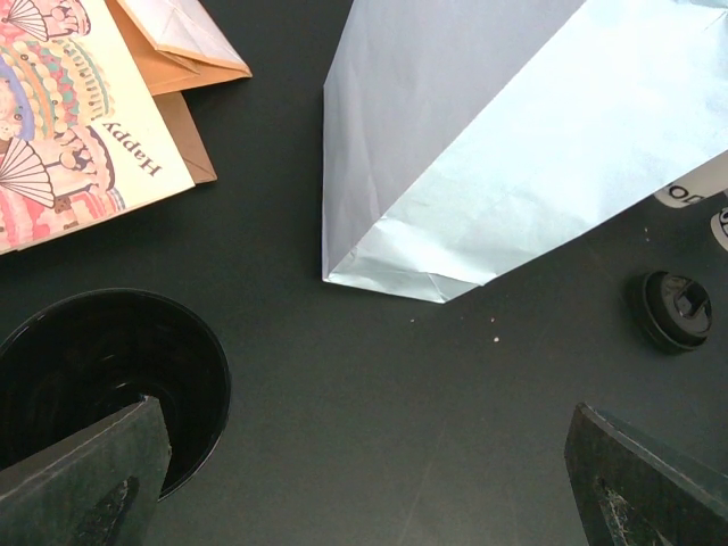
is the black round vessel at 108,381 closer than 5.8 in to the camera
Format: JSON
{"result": false}
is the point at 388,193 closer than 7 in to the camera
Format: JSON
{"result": false}
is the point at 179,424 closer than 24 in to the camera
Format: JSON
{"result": true}
